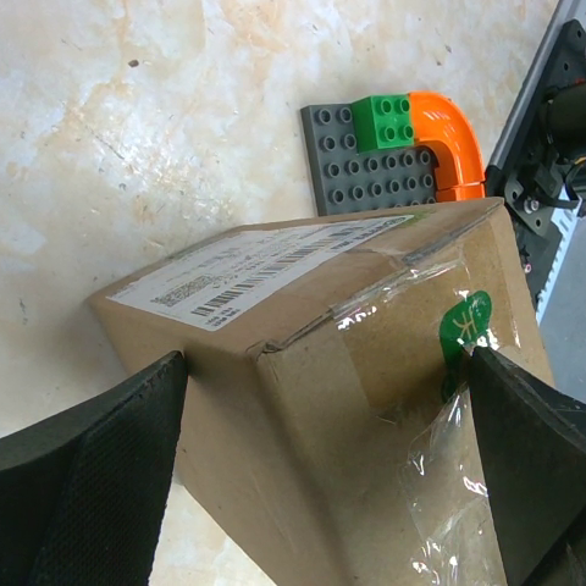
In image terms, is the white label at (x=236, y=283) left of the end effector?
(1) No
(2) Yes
(2)
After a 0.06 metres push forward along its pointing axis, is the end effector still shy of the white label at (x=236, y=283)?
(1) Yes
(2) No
(2)
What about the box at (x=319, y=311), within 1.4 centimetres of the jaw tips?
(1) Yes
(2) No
(2)
